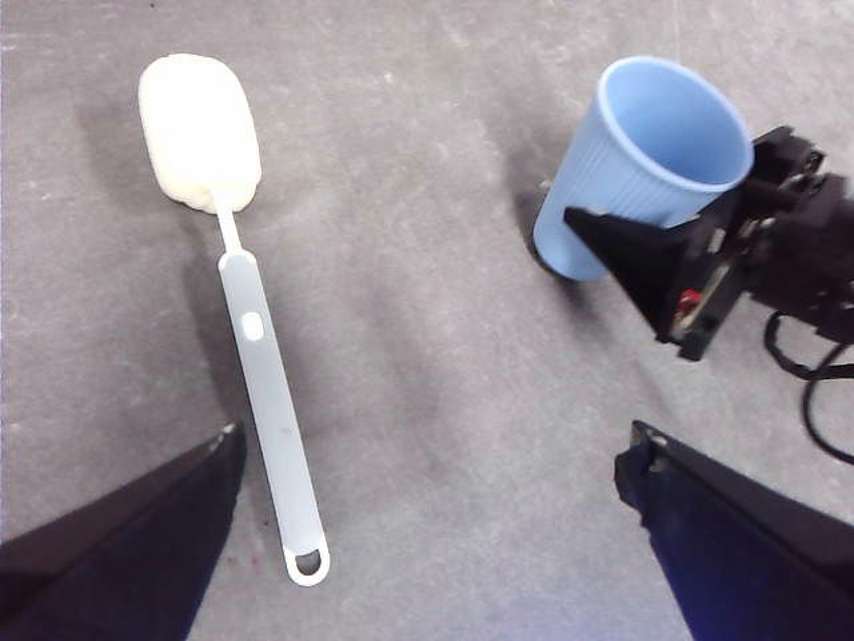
If you numbered the cup and the handle from right to left, which would get number 1: the handle or the cup?
the cup

From the viewpoint of someone looking back toward the camera, is the cup right of the handle?
no

Moving your eyes upward from the bottom of the picture, which do you hit first: the cup or the handle?
the handle

